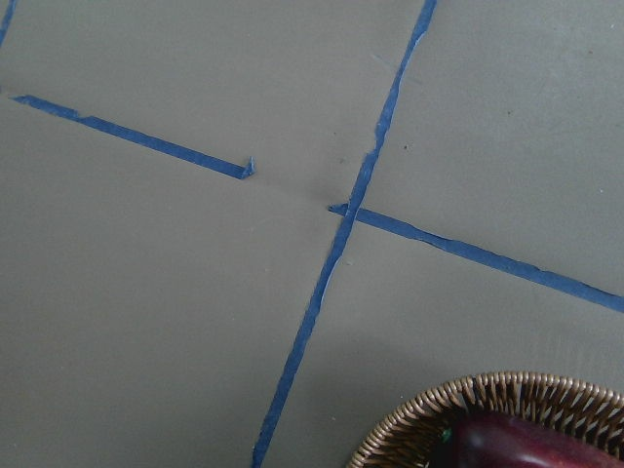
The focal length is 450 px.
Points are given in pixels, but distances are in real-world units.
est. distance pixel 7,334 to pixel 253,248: 248 millimeters
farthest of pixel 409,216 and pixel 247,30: Pixel 247,30
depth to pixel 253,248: 353 millimeters
